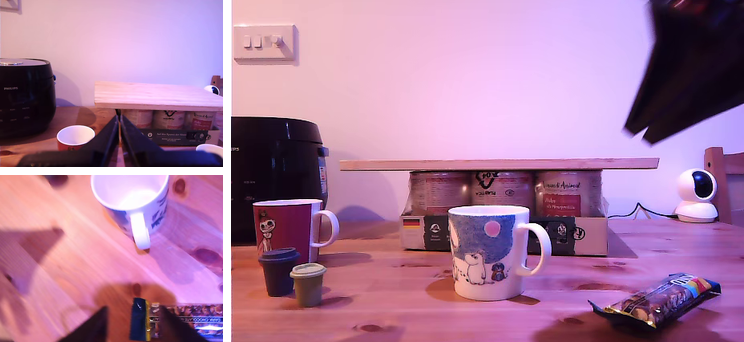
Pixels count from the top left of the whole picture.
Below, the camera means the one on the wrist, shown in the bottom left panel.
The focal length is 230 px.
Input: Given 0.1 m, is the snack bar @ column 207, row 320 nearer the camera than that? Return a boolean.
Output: False
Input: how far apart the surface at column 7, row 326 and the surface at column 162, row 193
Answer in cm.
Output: About 25.9 cm.
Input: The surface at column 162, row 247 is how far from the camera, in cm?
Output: 29.3 cm or so.
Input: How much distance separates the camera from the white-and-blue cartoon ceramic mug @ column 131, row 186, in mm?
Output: Estimated at 310 mm.
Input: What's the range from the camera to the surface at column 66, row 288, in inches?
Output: Somewhere near 12.1 in.
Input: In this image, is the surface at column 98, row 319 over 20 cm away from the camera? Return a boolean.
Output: False
